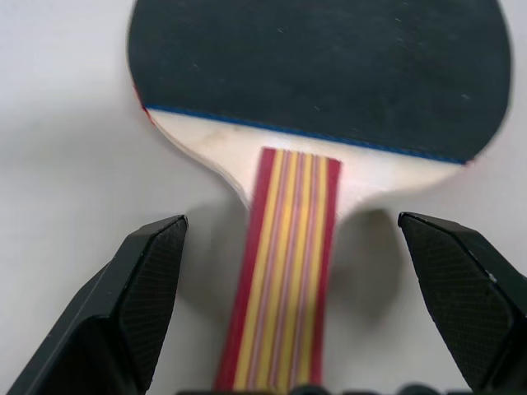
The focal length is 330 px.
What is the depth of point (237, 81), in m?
0.117
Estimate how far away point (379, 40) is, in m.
0.125
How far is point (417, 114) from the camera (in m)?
0.118
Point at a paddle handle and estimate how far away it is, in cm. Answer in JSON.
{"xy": [283, 285], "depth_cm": 8.9}
